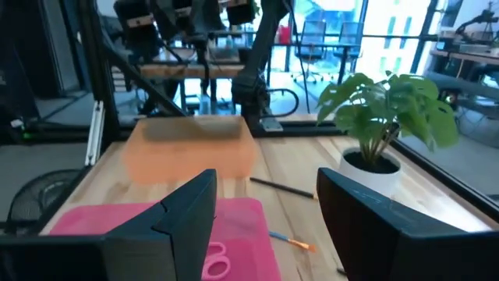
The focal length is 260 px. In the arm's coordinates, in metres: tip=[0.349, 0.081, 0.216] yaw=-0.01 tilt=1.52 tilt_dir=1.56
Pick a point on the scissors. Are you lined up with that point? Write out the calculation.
Scissors: pixel (217, 257)
Where the gripper would land if lowered straight down: below the image
Offset right in the image ≈ -0.056 m
Offset up in the image ≈ 0.151 m
Image right, in the arm's axes = (cos(yaw), sin(yaw)) = (cos(-0.01), sin(-0.01)) = (1.000, -0.010)
Image up, in the arm's axes = (-sin(yaw), cos(yaw)) = (0.010, 1.000)
Move = offset right * image right + offset up * image up = -0.056 * (1.000, -0.010) + 0.151 * (0.010, 1.000) = (-0.054, 0.152) m
Goal = tip + move = (0.349, 0.081) + (-0.054, 0.152) = (0.295, 0.233) m
Distance to move = sqrt((-0.054)^2 + 0.152^2) = 0.161 m
Lined up (within 0.02 m)? 0.161 >= 0.02, so no
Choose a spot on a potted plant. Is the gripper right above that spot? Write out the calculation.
Potted plant: pixel (391, 106)
Where the gripper would land if lowered straight down: below the image
Offset right in the image ≈ 0.184 m
Offset up in the image ≈ 0.240 m
Image right, in the arm's axes = (cos(yaw), sin(yaw)) = (cos(-0.01), sin(-0.01)) = (1.000, -0.010)
Image up, in the arm's axes = (-sin(yaw), cos(yaw)) = (0.010, 1.000)
Move = offset right * image right + offset up * image up = 0.184 * (1.000, -0.010) + 0.240 * (0.010, 1.000) = (0.186, 0.238) m
Goal = tip + move = (0.349, 0.081) + (0.186, 0.238) = (0.535, 0.319) m
Distance to move = sqrt(0.186^2 + 0.238^2) = 0.302 m
Lined up (within 0.02 m)? 0.302 >= 0.02, so no
